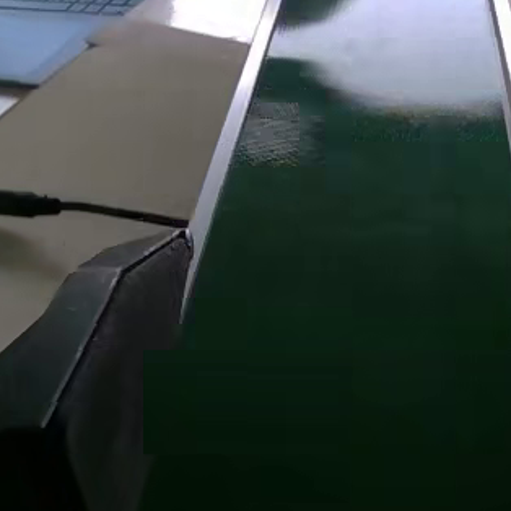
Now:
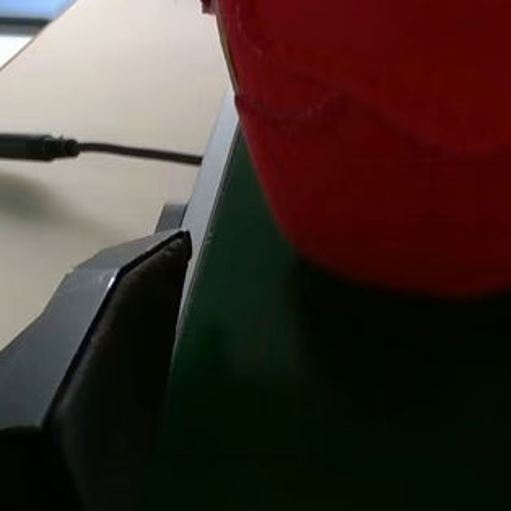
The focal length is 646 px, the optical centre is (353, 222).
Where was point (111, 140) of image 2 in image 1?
[91, 200]
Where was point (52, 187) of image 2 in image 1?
[33, 242]
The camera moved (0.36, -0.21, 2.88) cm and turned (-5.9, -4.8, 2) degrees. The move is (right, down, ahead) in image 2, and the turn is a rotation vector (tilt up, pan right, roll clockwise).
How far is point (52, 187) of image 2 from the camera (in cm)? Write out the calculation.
In image 1: (33, 242)
Lens distortion: small
Corrected for the turn = (33, 242) rotated by (5.9, 4.8, -2) degrees = (97, 186)
Shift in x = 97 - 52 = 45 px
Pixels from centre = 97 - 353 = -256 px
Depth = (focal length * move right - pixels from centre * move ahead) / shift = (646 * 0.36 - (-256) * 2.88) / 45 = (232.56 - (-737.28)) / 45 = 969.84 / 45 = 21.6 cm
